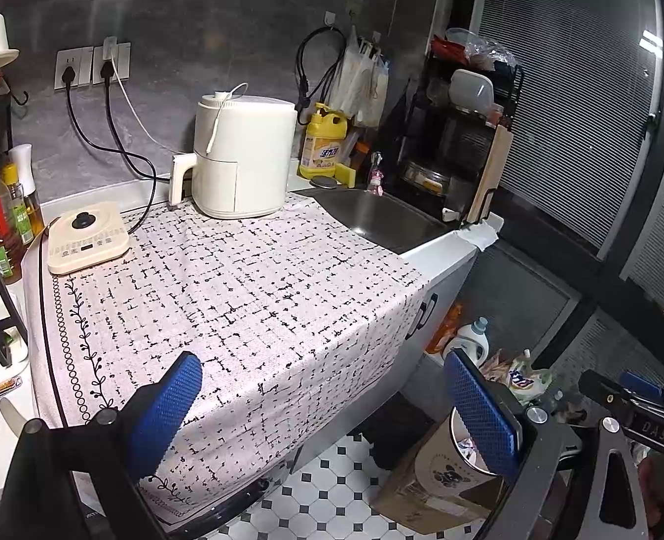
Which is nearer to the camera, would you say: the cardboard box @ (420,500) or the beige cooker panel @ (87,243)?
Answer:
the beige cooker panel
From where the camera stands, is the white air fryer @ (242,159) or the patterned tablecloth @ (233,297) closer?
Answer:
the patterned tablecloth
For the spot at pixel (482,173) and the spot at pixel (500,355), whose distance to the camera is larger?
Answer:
the spot at pixel (500,355)
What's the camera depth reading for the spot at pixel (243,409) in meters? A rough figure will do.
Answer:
0.33 metres
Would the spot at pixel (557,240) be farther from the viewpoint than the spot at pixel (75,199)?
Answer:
yes
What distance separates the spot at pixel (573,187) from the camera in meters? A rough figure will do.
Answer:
0.75 metres
